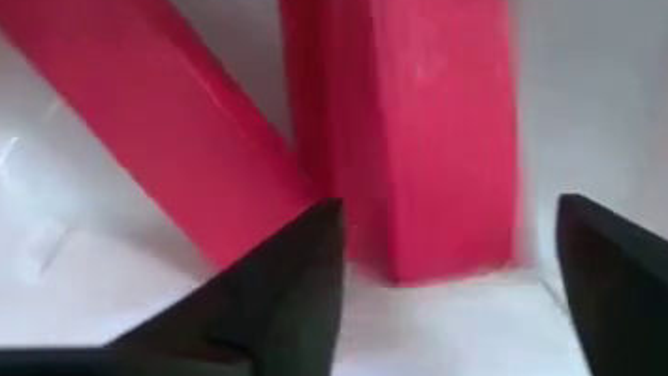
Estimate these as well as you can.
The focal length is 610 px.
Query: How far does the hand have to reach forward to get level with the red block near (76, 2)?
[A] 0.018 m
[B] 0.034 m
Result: B
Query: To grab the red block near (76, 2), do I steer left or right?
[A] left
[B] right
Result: A
